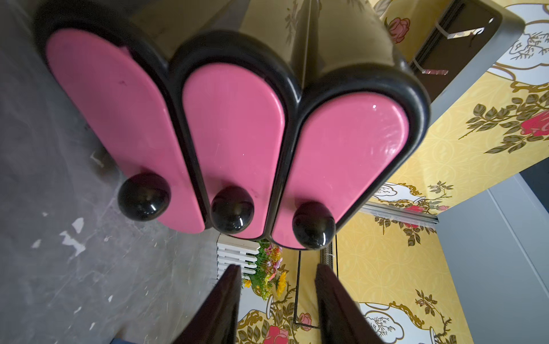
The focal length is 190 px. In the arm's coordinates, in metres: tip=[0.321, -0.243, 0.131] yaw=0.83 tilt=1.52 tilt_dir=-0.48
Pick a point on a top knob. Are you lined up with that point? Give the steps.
Top knob: at (313, 225)
Spot straight below the gripper: (14, 228)
Gap right in the image ≈ 0.013 m
Gap up in the image ≈ -0.033 m
Image right, in the arm's axes = (cos(yaw), sin(yaw)) = (cos(0.83), sin(0.83)) = (0.675, 0.738)
Image up, in the arm's axes = (-sin(yaw), cos(yaw)) = (-0.738, 0.675)
Move = gap right * image right + gap up * image up = 0.013 * (0.675, 0.738) + (-0.033) * (-0.738, 0.675) = (0.033, -0.013) m
Target = tip + move = (0.321, -0.243) + (0.033, -0.013) = (0.354, -0.256) m
Length of the move = sqrt(0.033^2 + (-0.013)^2) = 0.035 m
Lined up (within 0.02 m)? 0.035 >= 0.02, so no
